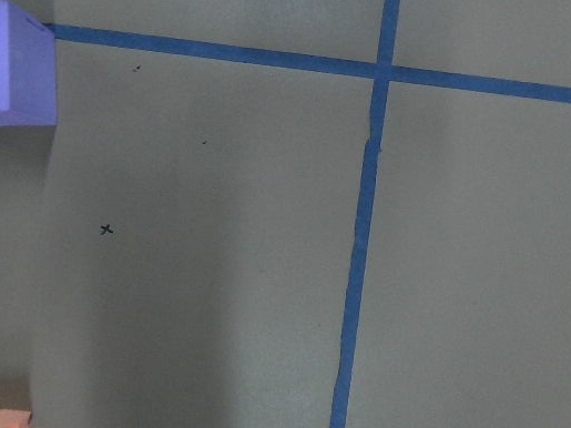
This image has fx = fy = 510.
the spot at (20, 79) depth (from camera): 28 centimeters
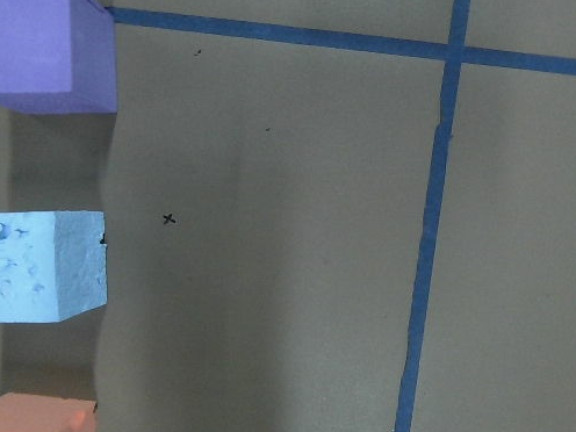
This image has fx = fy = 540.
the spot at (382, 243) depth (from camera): 34 centimeters
